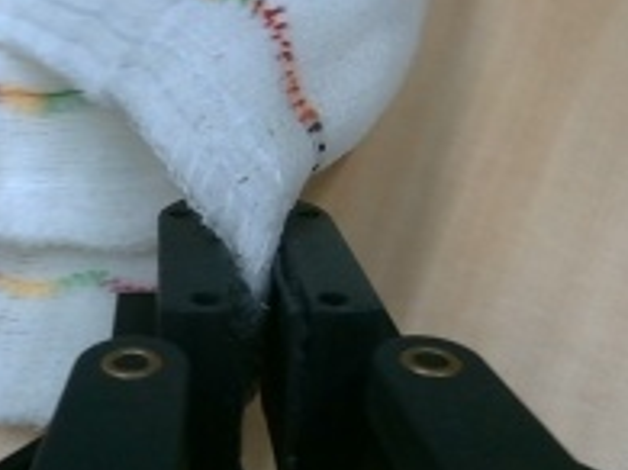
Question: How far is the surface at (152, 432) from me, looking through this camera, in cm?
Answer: 6.3

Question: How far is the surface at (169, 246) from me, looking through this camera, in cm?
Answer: 9.7

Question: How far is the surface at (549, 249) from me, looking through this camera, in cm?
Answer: 12.8

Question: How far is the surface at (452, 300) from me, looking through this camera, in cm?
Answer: 12.5

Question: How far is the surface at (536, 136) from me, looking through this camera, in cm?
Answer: 13.8

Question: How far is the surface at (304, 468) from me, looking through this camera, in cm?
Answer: 8.6

